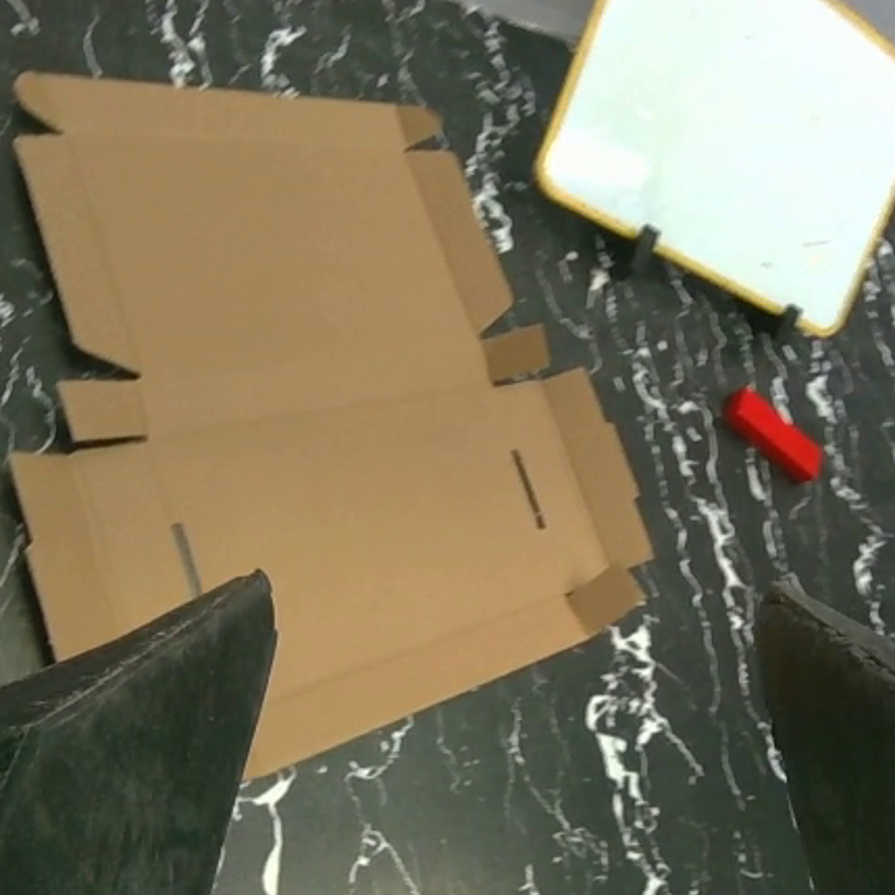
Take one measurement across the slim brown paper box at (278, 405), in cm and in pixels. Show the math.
Physical size ≈ 34.8 cm
Edges: (145, 86), (406, 712)
Apparent size = sqrt((406 - 145)^2 + (712 - 86)^2) = 678 px
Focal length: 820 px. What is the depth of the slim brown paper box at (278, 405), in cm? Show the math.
Depth = focal length * physical size / apparent size = 820 * 34.8 / 678 = 42.1 cm
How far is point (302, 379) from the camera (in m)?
0.42
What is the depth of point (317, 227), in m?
0.45
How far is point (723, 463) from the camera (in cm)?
58.3
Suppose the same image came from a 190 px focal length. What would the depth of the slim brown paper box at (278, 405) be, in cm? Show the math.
Depth = focal length * physical size / apparent size = 190 * 34.8 / 678 = 9.8 cm
